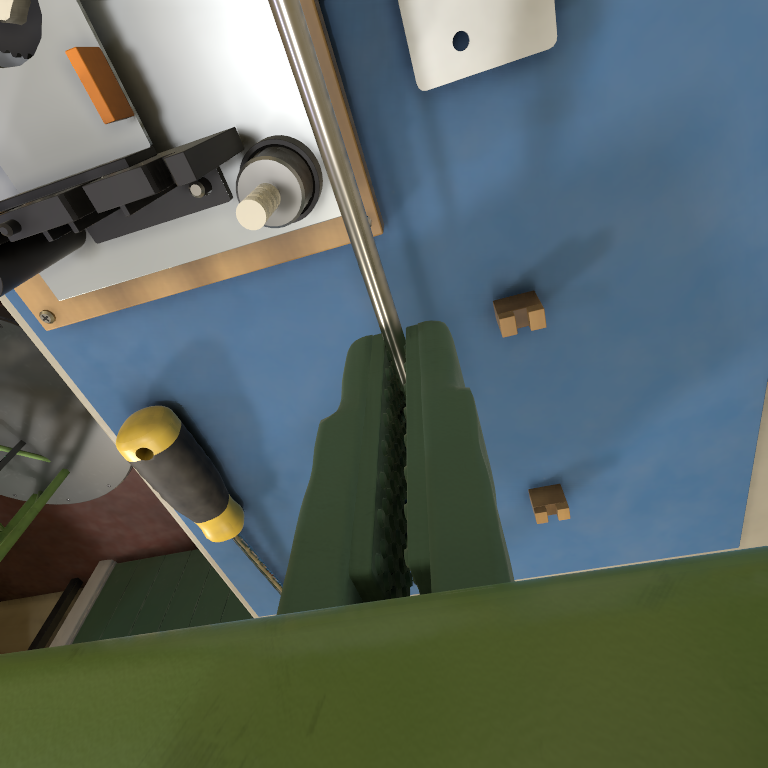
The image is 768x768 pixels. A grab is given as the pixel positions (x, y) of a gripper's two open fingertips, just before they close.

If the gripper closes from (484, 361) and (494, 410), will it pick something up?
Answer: No

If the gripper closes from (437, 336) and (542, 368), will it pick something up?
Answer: No

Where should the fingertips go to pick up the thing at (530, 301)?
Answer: [[510, 276], [521, 337]]

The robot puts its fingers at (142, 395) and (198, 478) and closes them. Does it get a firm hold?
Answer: No

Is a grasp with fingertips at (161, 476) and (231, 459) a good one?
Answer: Yes

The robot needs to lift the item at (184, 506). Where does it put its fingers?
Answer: [[114, 427], [228, 451]]

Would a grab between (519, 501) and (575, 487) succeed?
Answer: Yes

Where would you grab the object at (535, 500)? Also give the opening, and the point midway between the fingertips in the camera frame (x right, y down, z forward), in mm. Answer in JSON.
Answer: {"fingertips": [[535, 472], [556, 519]], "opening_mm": 46, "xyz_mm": [102, 71, 306]}

